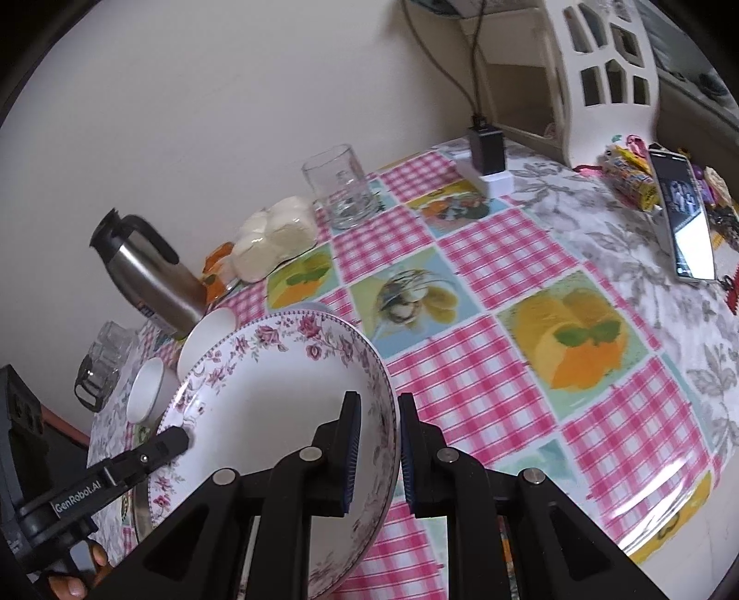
Depth to the spot at (x=148, y=353), please. Give it in inches. Answer in a sentence.
Answer:
The camera is separated from the spot at (x=148, y=353) by 19.5 inches.
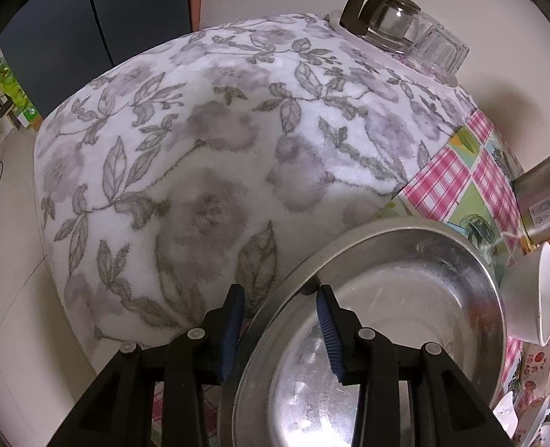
Depth to the spot at (x=375, y=311), please. Give it in inches. Answer in a sentence.
Answer:
The camera is separated from the spot at (x=375, y=311) by 5.0 inches.
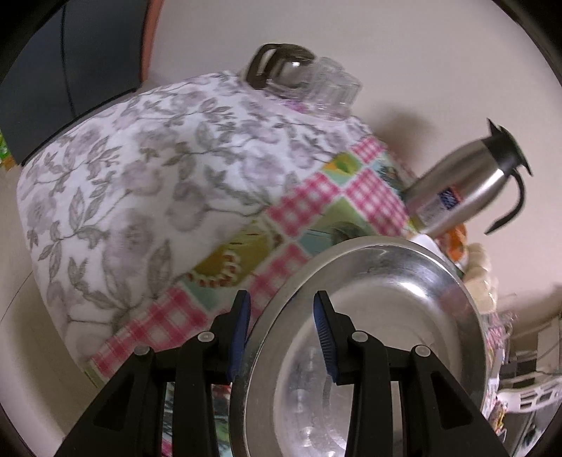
Depth to the spot at (x=458, y=188), please. Give it in inches. Answer in a sentence.
Answer:
The camera is separated from the spot at (x=458, y=188) by 10.3 inches.
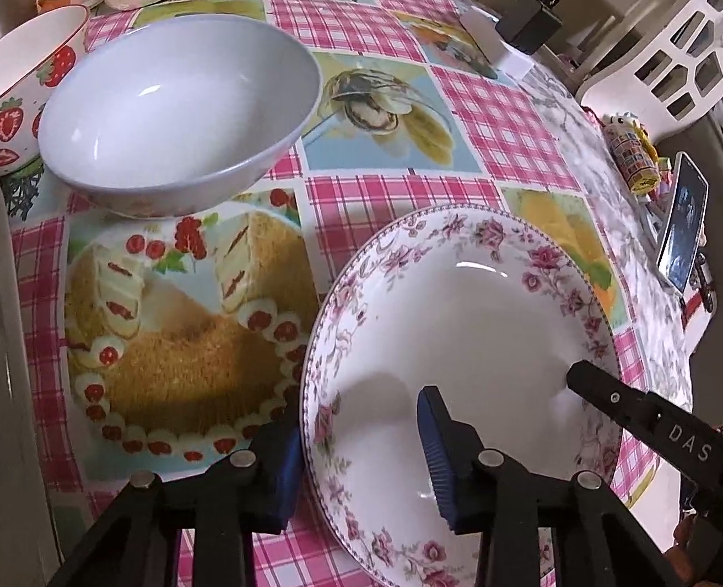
Depth to the spot at (x=371, y=364), please. Give it in inches. Answer in a sentence.
Answer:
The camera is separated from the spot at (x=371, y=364) by 5.3 inches.
